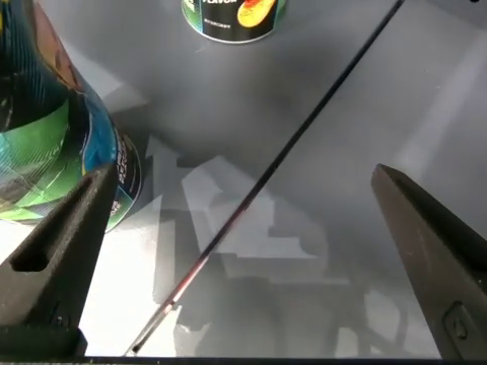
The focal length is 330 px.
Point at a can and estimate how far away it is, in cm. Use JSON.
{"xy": [235, 21], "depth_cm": 20.4}
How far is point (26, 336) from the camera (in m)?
0.06
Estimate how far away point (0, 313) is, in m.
0.07
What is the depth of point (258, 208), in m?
0.18
